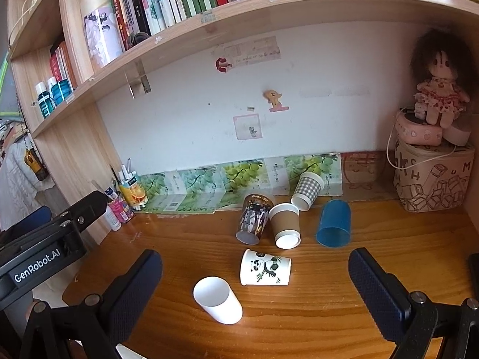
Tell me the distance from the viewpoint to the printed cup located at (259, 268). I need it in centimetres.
38.1 centimeters

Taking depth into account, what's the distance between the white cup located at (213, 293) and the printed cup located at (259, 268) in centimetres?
9.5 centimeters

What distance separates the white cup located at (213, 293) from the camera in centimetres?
33.4 centimeters

